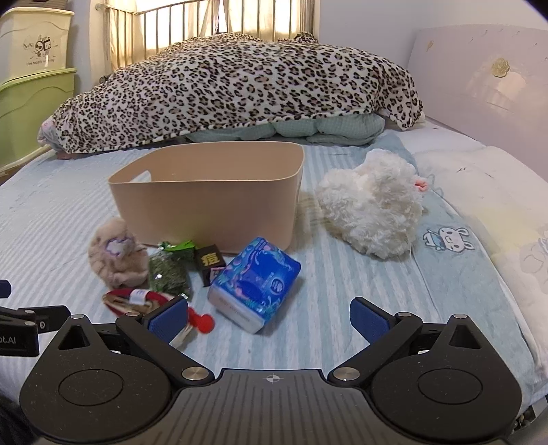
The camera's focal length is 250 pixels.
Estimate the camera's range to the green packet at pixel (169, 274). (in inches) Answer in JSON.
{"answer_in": 11.2}

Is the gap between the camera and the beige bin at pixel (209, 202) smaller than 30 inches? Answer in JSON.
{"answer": true}

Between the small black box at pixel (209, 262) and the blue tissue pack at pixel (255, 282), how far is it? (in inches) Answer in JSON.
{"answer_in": 3.0}

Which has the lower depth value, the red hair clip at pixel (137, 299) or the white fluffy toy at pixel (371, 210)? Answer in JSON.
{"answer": "red hair clip"}

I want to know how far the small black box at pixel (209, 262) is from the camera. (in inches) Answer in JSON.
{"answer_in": 12.1}

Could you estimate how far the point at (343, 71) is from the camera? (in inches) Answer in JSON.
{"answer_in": 25.5}

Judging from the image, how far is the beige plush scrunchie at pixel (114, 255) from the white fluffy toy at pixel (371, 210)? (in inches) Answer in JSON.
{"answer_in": 13.1}

